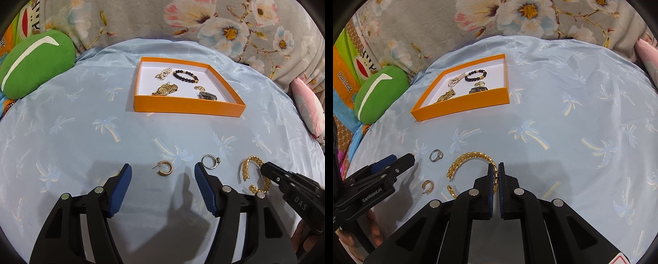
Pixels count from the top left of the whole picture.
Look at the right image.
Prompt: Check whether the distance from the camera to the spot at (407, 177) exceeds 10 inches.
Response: nope

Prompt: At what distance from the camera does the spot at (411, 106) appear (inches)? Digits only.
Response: 12.4

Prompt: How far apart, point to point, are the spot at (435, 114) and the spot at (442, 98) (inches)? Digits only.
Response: 2.1

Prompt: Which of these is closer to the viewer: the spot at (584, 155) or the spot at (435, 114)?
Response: spot at (584, 155)

